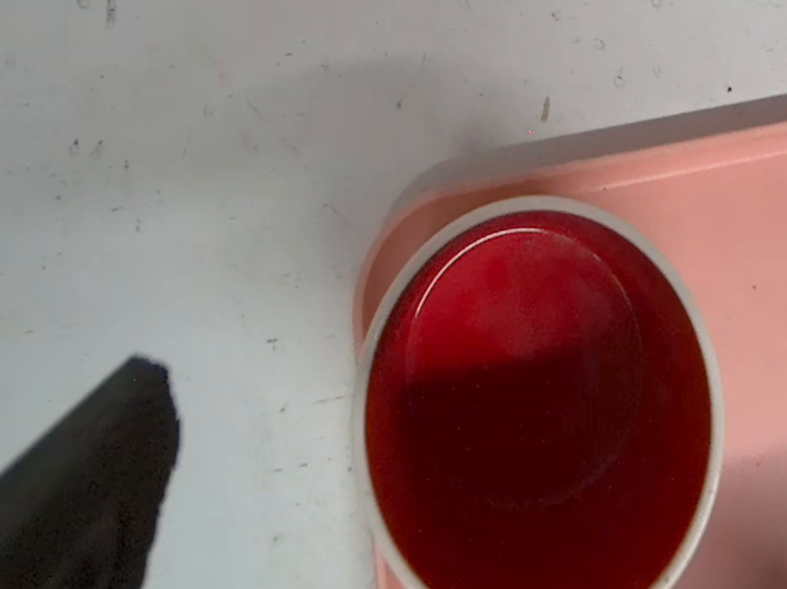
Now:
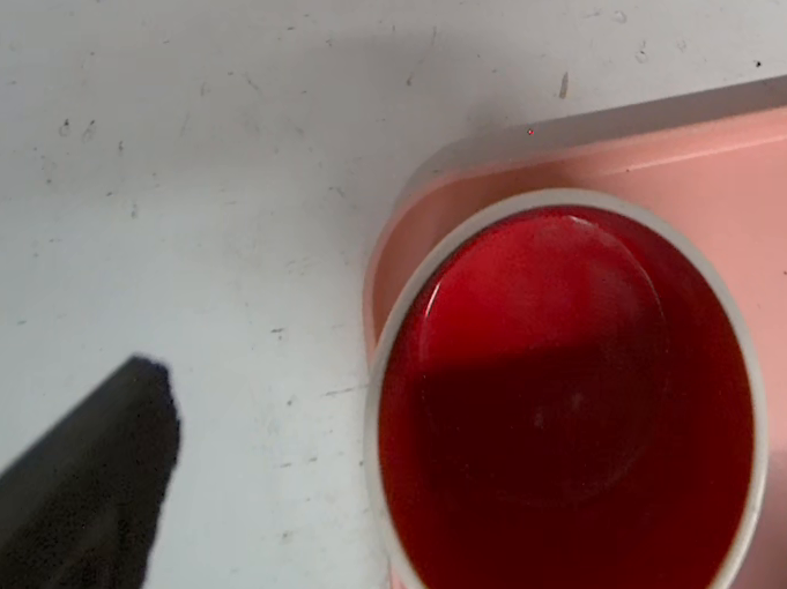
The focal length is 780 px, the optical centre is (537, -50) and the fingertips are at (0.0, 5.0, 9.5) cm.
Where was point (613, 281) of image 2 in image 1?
[589, 291]
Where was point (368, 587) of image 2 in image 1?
out of view
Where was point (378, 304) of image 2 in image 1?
[366, 312]
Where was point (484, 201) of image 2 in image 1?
[468, 211]
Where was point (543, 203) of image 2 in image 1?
[525, 211]
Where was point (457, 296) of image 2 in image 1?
[442, 304]
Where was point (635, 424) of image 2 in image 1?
[609, 431]
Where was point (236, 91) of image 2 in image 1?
[236, 113]
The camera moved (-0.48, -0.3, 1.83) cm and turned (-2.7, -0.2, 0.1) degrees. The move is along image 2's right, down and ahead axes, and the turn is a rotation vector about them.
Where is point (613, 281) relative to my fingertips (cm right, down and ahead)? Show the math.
In image 1: (589, 291)
Lens distortion: small
Corrected for the turn = (589, 291) rotated by (2.7, 0.2, -0.1) degrees = (591, 248)
Disparity in y = 248 − 281 = -33 px
Pixels from centre = 248 − (-50) = 298 px
Depth = (focal length × move down − pixels from centre × move ahead) ÷ disparity = (780 × (-0.3) − 298 × 1.83) ÷ (-33) = (-234 − 545.34) ÷ (-33) = -779.34 ÷ (-33) = 23.6 cm
Right of the camera ≈ 2.3 cm
Down from the camera ≈ 9.4 cm
Offset = (right, down, depth) − fingertips = (2.3, 9.4, 23.6) − (0.0, 5.0, 9.5) = (2.3, 4.4, 14.1) cm
Between the fingers? no
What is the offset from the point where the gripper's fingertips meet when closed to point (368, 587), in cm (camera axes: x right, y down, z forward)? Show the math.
In image 1: out of view, so can't triangulate
Depth by eye ≈ 22.1 cm
Right of the camera ≈ -4.8 cm
Down from the camera ≈ 17.0 cm
Offset = (right, down, depth) − fingertips = (-4.8, 17.0, 22.1) − (0.0, 5.0, 9.5) = (-4.8, 12.0, 12.6) cm
Between the fingers? no
